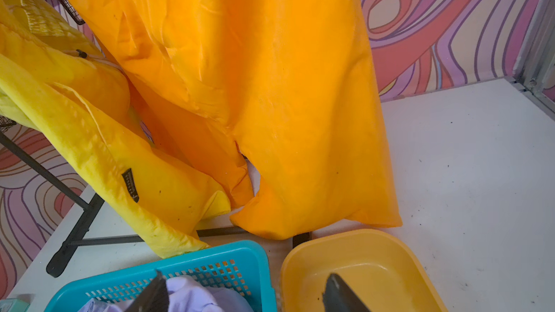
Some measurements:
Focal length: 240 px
> If the goal is alignment with the teal basket at pixel 232,265, is the correct sideways move for the gripper right or left?
left
> For a robot that picked up the teal basket at pixel 232,265, which way would it carry it to reach the yellow tray at pixel 374,262, left or right in the frame?
right
> Is the gripper's fingertip position past the teal basket at pixel 232,265 after moving 0.12m forward?
nope
